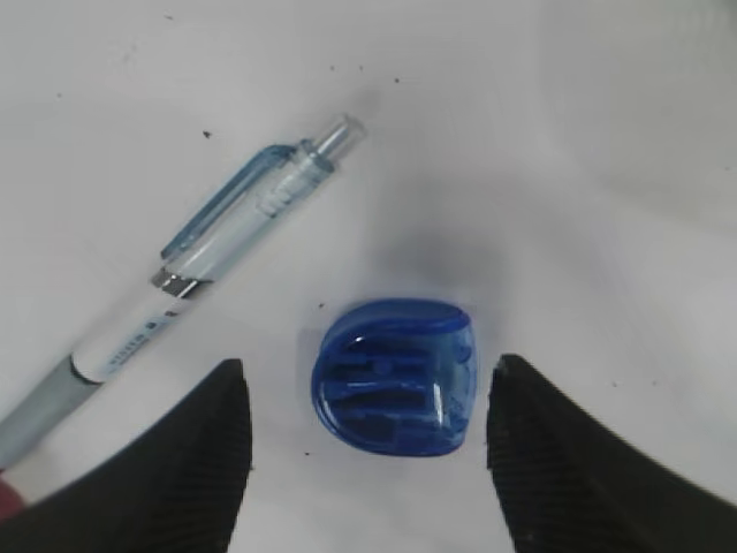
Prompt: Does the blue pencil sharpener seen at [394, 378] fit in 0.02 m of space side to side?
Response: No

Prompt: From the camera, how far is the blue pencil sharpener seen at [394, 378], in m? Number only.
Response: 0.138

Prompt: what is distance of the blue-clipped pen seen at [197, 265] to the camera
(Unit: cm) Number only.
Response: 14.2

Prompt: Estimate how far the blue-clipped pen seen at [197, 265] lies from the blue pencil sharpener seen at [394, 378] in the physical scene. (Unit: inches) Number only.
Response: 2.2

